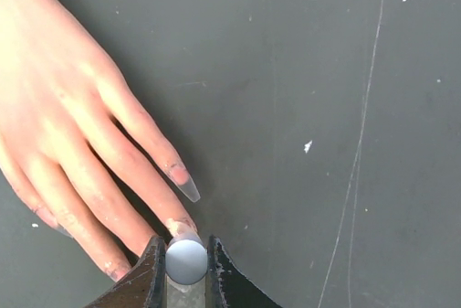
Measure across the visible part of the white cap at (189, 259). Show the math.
Real size ~ 1.4 cm
Edge pixels: (165, 259), (206, 259)
Apparent size = 206 - 165 = 41 px
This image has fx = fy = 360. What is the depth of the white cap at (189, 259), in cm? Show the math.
Distance = focal length * real size / apparent size = 360 * 1.4 / 41 = 12.3 cm
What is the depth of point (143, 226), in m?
0.176
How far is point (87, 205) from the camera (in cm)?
17.6
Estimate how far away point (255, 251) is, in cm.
18.3
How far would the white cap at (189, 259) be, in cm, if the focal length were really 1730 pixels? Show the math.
Distance = focal length * real size / apparent size = 1730 * 1.4 / 41 = 59.1 cm
